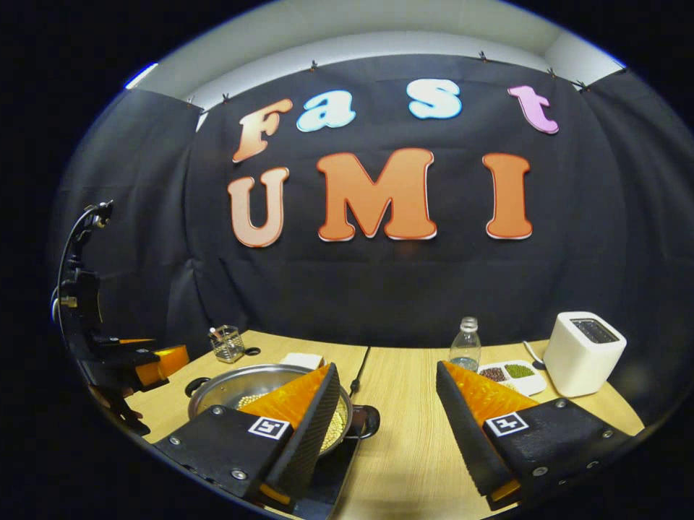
Find the difference in distance from the camera, the point at 259,164 versus the pot at pixel 238,386. I need it in millimeters.
=> Approx. 419 mm.
How long would a straight line from the pot at pixel 238,386 to the divided dish at pixel 510,375 be? I need it in millimeters.
=> Approx. 562 mm.
I wonder if the point at 402,133 is further away from the camera than the divided dish at pixel 510,375. Reply YES or NO.
=> YES.
Find the distance between the point at 482,154 and the camera. I need it in millimeters.
=> Approx. 516 mm.
What's the distance from my viewpoint to the bottle at pixel 464,346? I need it in millimeters.
=> Approx. 341 mm.
What's the as-the-crow-flies distance from the bottle at pixel 464,346 to the point at 259,164? I need it in millimeters.
=> Approx. 826 mm.
